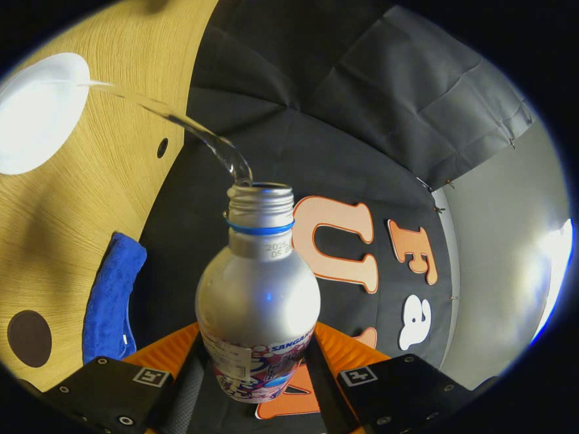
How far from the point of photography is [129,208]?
0.32 metres

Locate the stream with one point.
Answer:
(186, 129)

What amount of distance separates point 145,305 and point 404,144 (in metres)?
1.20

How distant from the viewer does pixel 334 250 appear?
57.0 centimetres

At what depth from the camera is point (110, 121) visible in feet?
0.57

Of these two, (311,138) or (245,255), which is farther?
(311,138)

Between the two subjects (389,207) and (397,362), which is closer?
(397,362)

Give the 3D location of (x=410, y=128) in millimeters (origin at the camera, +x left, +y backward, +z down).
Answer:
(-580, -784, -466)

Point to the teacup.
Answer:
(28, 115)

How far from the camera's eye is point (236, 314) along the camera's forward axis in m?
0.07

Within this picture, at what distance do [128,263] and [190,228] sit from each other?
0.642 feet

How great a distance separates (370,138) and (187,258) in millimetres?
868

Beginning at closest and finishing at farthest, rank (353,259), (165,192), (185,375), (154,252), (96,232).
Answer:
1. (185,375)
2. (96,232)
3. (154,252)
4. (165,192)
5. (353,259)

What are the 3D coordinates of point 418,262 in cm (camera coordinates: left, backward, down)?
(-55.8, -75.8, 20.1)

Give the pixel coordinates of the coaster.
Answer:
(29,338)

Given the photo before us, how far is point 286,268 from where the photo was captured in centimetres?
8.3

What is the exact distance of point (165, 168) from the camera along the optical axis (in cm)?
48.9

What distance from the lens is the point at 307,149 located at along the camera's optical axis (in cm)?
68.7

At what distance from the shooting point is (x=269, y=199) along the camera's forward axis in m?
0.08

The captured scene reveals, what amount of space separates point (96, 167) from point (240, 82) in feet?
1.97

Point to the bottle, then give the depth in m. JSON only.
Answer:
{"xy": [258, 295], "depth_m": 0.074}
